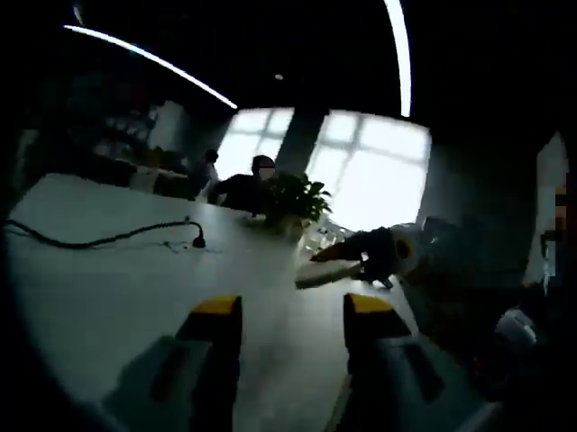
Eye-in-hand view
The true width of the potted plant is 14 inches.
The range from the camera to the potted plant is 40 inches.
